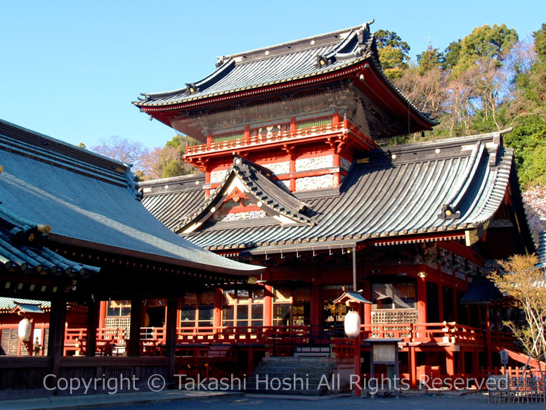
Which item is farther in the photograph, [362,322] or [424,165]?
[424,165]

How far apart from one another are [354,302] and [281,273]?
6.43 metres

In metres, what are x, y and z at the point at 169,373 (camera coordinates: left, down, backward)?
(3.08, 5.00, -17.82)

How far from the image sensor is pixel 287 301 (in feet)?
78.6

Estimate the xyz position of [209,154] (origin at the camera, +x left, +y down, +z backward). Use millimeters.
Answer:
(3162, -2502, -29587)

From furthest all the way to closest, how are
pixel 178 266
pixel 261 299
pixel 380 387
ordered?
pixel 261 299 → pixel 380 387 → pixel 178 266

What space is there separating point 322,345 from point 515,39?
60.4 m

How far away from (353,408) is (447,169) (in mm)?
14214

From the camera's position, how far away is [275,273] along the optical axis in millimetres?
23906

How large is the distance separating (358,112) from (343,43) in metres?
4.36

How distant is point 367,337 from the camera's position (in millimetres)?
20584

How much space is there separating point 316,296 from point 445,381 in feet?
18.7

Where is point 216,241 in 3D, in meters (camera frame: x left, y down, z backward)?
(2.29, 1.49, -24.40)

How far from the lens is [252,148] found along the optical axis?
2867 centimetres

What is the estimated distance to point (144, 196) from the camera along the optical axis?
3315 centimetres

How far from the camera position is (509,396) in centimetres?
1563

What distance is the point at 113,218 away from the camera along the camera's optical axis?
18.0 meters

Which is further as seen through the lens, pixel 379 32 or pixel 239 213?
pixel 379 32

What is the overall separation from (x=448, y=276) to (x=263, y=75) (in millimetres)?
14029

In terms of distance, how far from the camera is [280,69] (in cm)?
3141

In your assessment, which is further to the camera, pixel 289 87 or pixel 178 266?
pixel 289 87

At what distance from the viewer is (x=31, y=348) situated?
23450 millimetres

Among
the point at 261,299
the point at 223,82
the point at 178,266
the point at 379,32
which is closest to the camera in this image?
the point at 178,266
